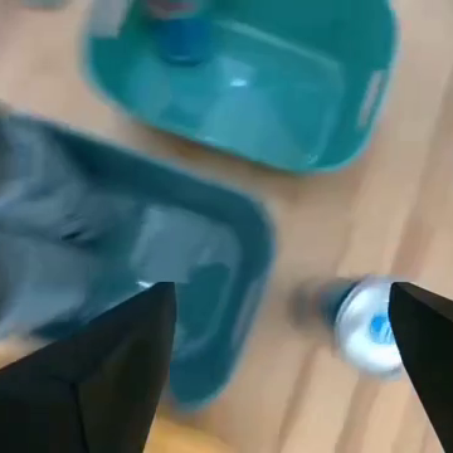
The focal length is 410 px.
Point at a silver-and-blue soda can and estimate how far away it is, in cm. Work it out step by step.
Pixel: (181, 20)
Opposite edges: (152, 32), (212, 32)
Span in the image = 212 - 152 = 60 px
Physical span ≈ 4.7 cm
Distance from the camera = focal length × physical span / span in the image = 410 × 4.7 / 60 = 32.1 cm
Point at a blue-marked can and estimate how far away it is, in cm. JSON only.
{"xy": [360, 296], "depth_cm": 21.2}
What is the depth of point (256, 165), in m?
0.353
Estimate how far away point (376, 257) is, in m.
0.353
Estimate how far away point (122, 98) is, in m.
0.325
